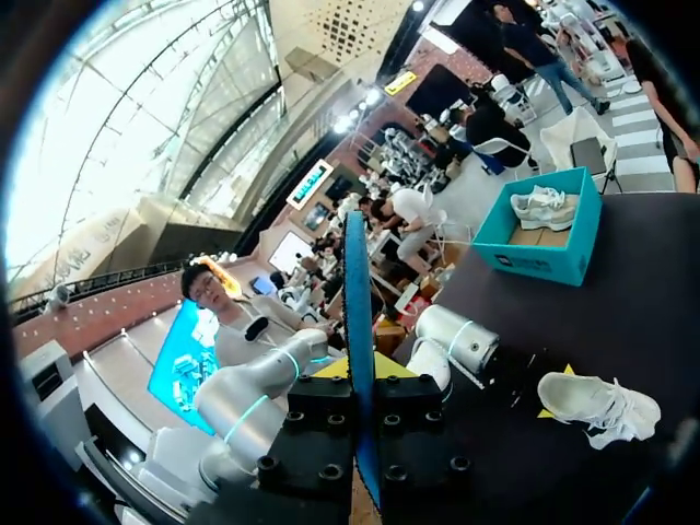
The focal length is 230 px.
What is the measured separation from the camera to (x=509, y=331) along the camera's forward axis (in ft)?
1.71

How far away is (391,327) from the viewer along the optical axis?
207.7 cm

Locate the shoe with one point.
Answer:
(597, 405)

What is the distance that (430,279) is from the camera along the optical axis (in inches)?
83.09

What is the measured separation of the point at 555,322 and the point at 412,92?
6928 millimetres

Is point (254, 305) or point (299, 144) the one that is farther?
point (299, 144)

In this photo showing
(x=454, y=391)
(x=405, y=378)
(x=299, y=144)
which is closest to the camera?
(x=405, y=378)

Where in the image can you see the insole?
[357,286]

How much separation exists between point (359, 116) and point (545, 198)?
7172mm

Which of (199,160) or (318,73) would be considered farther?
(318,73)

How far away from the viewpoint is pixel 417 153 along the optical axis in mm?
4438

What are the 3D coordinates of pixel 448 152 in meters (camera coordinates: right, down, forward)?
(1.850, -2.607, 4.446)

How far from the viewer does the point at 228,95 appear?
3364 mm

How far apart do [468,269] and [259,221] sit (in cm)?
783.3

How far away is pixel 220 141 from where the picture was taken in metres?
4.29

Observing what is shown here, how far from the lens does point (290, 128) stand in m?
5.58

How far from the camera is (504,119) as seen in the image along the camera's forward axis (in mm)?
1432

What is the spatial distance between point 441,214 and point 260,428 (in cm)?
245.0

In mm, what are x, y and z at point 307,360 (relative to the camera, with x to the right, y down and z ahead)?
(-159, 249, 581)
